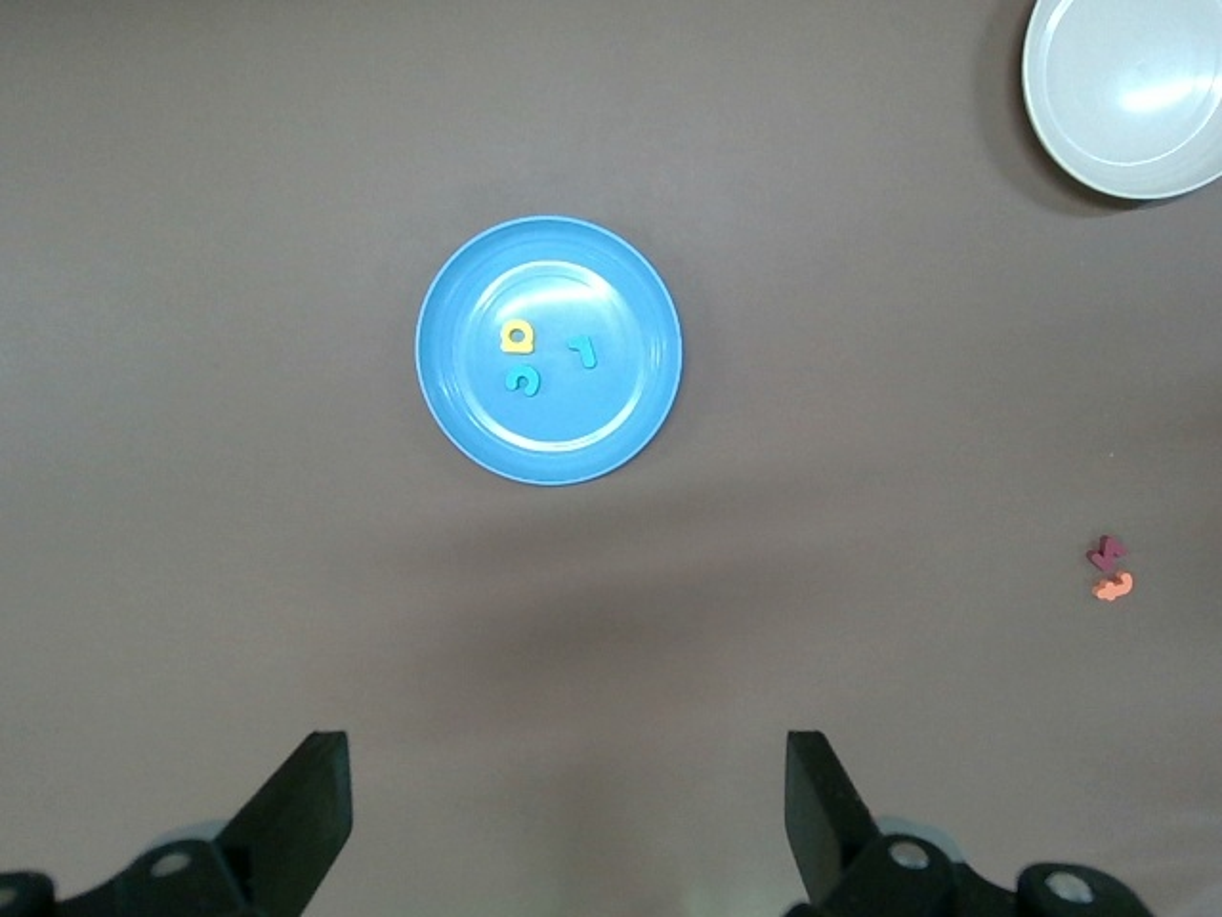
Before I do anything, I need to know how wide the blue plate seen at (548, 342) is. Report lengths in m. Just the number.

0.196

The blue plate seen at (548, 342) — depth in m? Just the number.

0.562

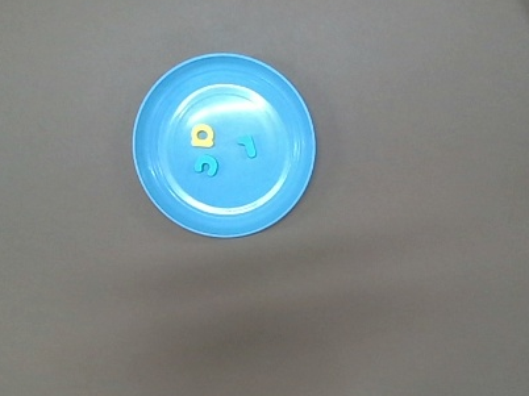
The blue plate seen at (223, 125) — depth in m? Just the number.

0.563

